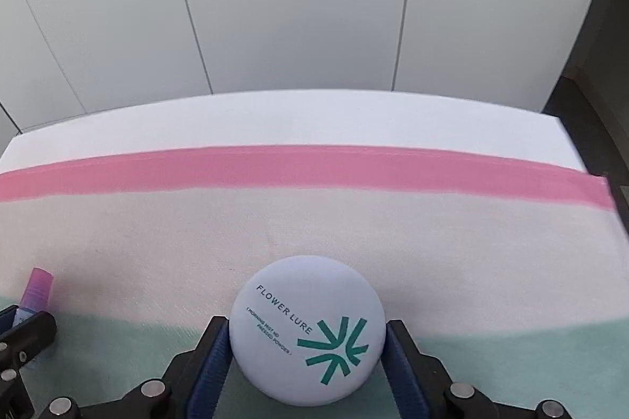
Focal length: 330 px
### How far into the scene is the round white compact, counting from the camera? Round it. Spell it out.
Eleven centimetres

### I'm about to grab the round white compact. How wide is it? Round it. Spell it out.
Five centimetres

